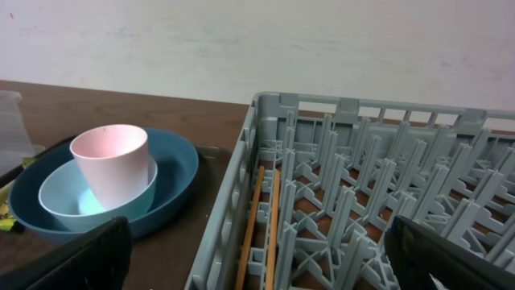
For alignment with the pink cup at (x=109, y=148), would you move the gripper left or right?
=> left
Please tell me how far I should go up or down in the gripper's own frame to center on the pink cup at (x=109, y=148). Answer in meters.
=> down 0.062 m
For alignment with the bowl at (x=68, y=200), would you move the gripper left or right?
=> left
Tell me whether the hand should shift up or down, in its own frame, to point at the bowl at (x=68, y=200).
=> down
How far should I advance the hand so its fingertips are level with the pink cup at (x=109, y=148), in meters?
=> about 0.206 m
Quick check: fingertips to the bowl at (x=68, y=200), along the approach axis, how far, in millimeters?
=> about 165 mm
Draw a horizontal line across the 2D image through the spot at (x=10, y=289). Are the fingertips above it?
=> yes
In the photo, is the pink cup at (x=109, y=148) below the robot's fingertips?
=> no
